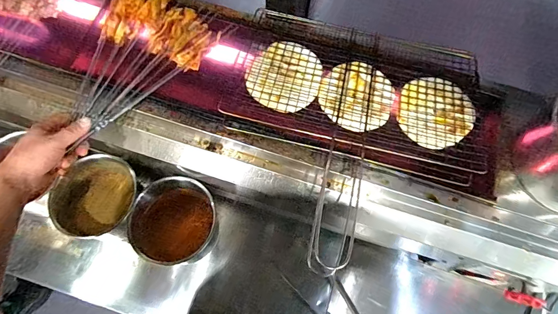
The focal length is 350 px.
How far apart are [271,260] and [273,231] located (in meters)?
0.056

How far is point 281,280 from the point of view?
0.684m

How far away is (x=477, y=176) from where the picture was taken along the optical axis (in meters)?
0.544

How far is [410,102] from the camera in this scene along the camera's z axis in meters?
0.548

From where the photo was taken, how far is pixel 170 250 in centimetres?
66.2

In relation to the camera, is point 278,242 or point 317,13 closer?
point 278,242

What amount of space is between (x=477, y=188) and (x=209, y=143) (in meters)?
0.433

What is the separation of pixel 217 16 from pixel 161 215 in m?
0.390

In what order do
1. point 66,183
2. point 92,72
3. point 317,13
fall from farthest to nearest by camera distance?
1. point 317,13
2. point 66,183
3. point 92,72

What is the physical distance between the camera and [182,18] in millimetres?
617

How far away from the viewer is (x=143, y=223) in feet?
2.221

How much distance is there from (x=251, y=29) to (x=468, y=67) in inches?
14.93

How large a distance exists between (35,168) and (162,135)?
188 mm

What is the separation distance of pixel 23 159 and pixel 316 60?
17.64 inches

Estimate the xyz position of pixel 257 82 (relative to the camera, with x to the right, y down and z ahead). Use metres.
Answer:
(-0.034, -0.115, 0.542)

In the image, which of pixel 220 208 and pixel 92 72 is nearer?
pixel 92 72

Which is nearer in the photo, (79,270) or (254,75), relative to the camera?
(254,75)

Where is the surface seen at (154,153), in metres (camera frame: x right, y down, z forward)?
(-0.217, -0.007, 0.613)

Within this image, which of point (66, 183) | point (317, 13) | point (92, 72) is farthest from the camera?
point (317, 13)

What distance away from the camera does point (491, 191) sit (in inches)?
21.15

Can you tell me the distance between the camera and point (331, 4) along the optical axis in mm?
916

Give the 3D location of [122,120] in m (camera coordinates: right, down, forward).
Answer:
(-0.265, -0.061, 0.592)

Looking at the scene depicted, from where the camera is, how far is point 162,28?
605 millimetres
